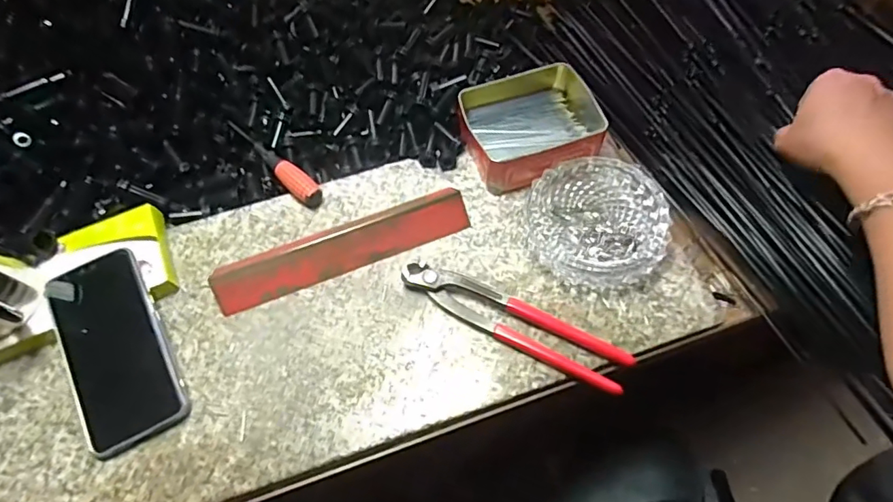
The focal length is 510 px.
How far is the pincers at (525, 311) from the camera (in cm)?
41.9
